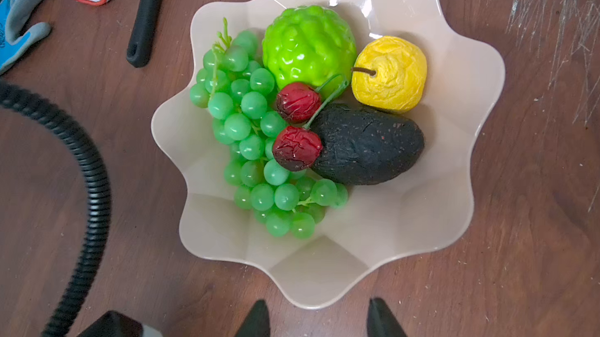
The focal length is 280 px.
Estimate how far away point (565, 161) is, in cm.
20.9
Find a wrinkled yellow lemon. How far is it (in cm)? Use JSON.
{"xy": [390, 91], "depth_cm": 18.8}
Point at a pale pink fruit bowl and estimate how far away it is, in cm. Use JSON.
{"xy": [404, 216], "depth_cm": 19.0}
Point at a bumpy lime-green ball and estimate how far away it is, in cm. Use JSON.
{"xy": [308, 41], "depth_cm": 19.1}
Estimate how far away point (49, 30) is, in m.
0.387
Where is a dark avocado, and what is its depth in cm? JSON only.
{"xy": [374, 143], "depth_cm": 18.4}
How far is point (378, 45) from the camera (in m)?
0.195
